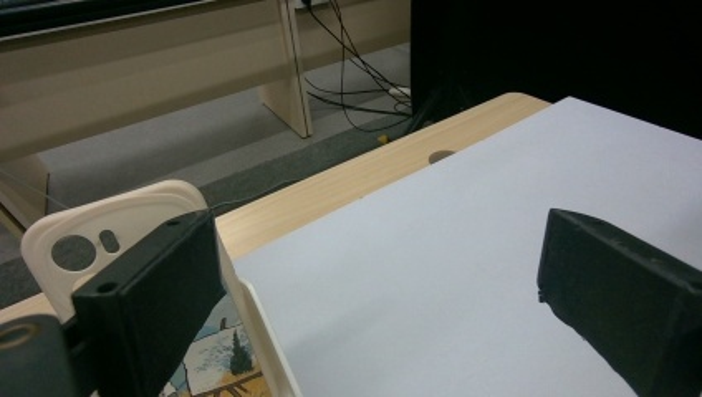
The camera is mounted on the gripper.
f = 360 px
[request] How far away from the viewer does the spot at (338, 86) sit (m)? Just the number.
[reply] 2.22
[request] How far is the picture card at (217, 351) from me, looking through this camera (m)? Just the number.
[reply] 0.21
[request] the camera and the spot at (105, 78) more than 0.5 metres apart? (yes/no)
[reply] yes
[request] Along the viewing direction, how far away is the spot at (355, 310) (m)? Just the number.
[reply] 0.31
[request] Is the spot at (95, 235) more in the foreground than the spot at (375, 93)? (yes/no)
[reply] yes
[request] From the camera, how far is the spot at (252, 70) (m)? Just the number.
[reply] 1.52
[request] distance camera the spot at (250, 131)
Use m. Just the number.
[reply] 1.92
